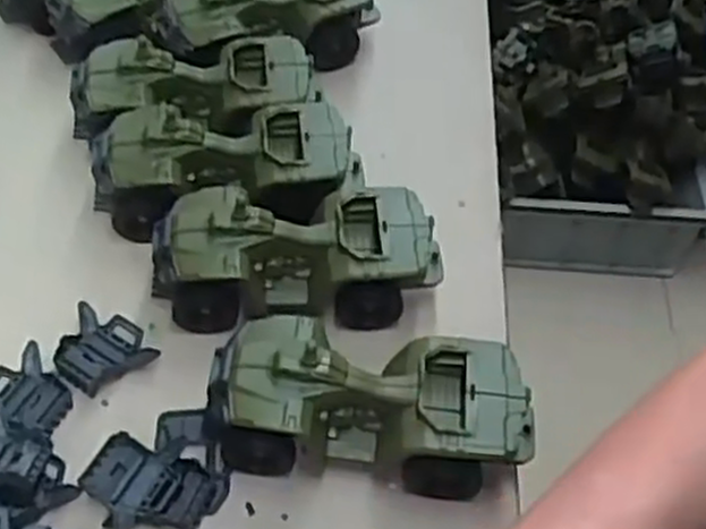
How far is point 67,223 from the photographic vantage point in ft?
2.165

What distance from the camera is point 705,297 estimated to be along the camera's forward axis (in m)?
1.590

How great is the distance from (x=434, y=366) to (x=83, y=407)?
228mm

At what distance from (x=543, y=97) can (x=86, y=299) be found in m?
0.957

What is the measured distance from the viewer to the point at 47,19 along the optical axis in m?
0.760

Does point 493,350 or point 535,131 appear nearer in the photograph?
point 493,350

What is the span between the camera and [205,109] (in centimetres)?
69.5

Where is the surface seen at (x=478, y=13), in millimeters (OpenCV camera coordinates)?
(138, -278, 994)

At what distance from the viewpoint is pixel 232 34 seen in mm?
712

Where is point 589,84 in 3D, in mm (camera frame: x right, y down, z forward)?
(364, -278, 1398)

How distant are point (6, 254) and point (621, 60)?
1.088 metres

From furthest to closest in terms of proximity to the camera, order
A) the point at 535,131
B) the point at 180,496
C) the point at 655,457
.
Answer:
the point at 535,131 > the point at 180,496 > the point at 655,457

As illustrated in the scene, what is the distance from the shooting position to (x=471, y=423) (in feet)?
1.689

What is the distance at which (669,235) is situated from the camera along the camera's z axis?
1490 millimetres

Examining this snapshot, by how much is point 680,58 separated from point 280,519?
1.191 metres

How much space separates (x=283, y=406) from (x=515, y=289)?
113.8 centimetres

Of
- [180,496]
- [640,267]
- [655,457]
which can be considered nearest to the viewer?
[655,457]

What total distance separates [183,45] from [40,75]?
143 millimetres

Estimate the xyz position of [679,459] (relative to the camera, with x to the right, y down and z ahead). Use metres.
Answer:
(0.125, 0.075, 0.352)

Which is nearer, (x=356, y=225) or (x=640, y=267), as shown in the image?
(x=356, y=225)

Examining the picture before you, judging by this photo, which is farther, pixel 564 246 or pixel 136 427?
pixel 564 246

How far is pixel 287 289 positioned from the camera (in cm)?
61.9

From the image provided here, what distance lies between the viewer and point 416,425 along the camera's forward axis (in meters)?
0.517
